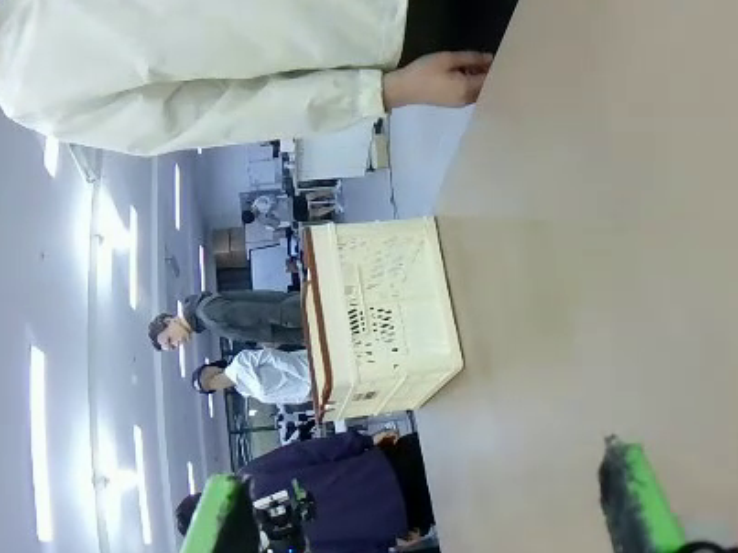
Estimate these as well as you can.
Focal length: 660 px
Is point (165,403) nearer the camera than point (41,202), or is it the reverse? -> point (41,202)
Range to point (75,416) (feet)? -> 12.1 ft
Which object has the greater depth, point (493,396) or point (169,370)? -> point (169,370)
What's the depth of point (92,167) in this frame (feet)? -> 14.6 ft
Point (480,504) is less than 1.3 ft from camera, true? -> no
